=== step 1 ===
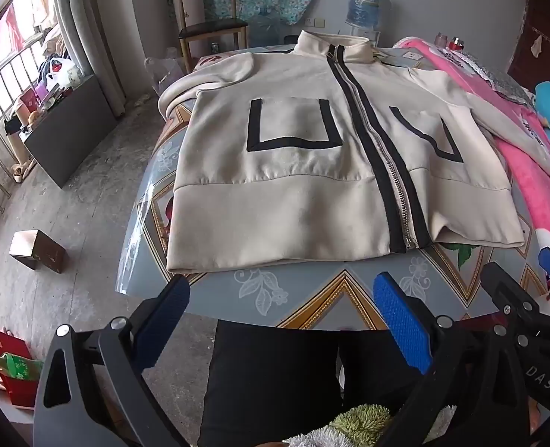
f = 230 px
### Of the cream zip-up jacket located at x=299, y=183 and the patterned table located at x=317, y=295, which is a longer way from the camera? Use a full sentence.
Comparing the patterned table located at x=317, y=295 and the cream zip-up jacket located at x=299, y=183, the more distant object is the cream zip-up jacket.

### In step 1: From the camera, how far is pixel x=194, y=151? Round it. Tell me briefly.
The depth at pixel x=194, y=151 is 25 centimetres.

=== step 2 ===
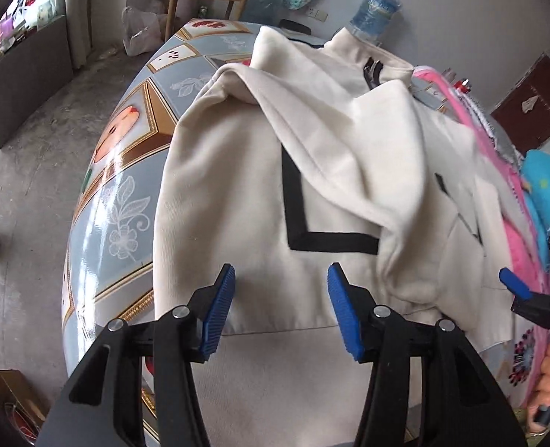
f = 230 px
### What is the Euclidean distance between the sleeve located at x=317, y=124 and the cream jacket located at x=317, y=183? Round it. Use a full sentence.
Measured point to point, the sleeve located at x=317, y=124 and the cream jacket located at x=317, y=183 are 5 centimetres apart.

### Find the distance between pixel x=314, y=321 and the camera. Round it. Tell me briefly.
The range from the camera to pixel x=314, y=321 is 13 centimetres.

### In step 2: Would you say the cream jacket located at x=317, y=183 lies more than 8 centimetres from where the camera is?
yes

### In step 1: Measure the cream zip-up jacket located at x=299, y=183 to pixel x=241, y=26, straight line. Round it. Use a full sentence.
The actual distance between the cream zip-up jacket located at x=299, y=183 and pixel x=241, y=26 is close to 133 centimetres.

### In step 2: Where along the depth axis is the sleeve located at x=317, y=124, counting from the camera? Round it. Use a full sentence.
The distance between the lens and the sleeve located at x=317, y=124 is 17 centimetres.

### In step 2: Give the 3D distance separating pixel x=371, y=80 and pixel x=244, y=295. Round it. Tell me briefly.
Between pixel x=371, y=80 and pixel x=244, y=295, the distance is 40 centimetres.

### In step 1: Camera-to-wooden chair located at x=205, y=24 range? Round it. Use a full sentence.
Looking through the camera, the wooden chair located at x=205, y=24 is about 102 centimetres away.

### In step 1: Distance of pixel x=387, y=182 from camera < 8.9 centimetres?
no

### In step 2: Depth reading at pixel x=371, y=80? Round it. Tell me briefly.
Looking through the camera, pixel x=371, y=80 is about 32 centimetres away.

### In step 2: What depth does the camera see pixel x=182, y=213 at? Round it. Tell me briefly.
Pixel x=182, y=213 lies at roughly 13 centimetres from the camera.

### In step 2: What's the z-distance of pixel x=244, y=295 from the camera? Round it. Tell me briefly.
The z-distance from the camera to pixel x=244, y=295 is 13 centimetres.

